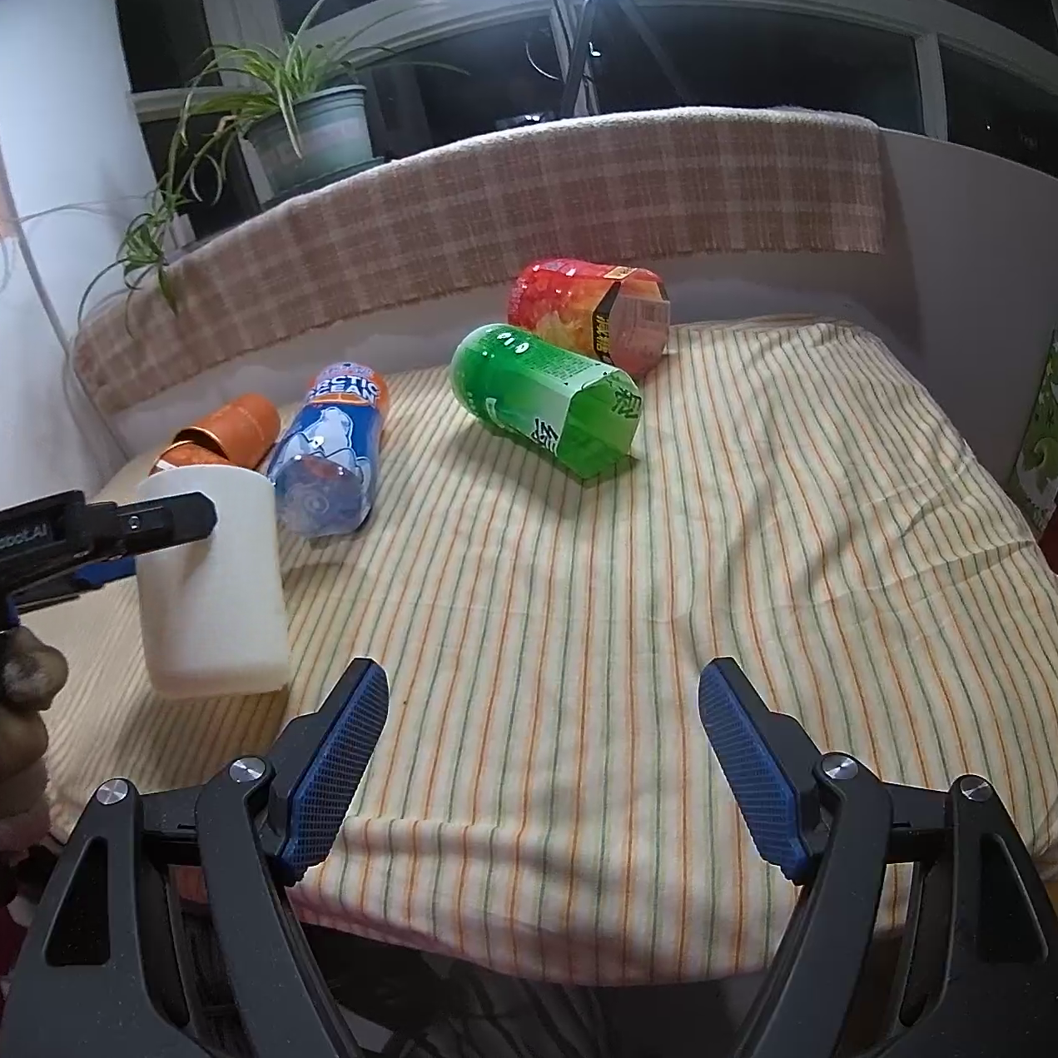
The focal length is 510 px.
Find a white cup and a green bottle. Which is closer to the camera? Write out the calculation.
White cup: pixel (209, 598), depth ≈ 17.4 cm
Green bottle: pixel (564, 402), depth ≈ 24.8 cm
Comparison: 17.4 < 24.8
Answer: white cup
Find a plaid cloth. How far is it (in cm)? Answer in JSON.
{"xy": [699, 181], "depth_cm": 33.1}
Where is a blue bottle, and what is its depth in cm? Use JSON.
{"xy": [325, 462], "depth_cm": 25.4}
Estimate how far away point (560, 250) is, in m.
0.384
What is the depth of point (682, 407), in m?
0.315
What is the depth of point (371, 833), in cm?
15.5
